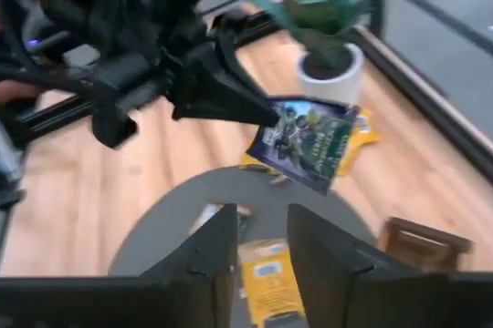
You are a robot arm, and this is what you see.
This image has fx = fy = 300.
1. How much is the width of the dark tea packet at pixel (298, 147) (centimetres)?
5.4 cm.
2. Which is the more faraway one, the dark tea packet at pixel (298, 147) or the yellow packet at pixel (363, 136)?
The yellow packet.
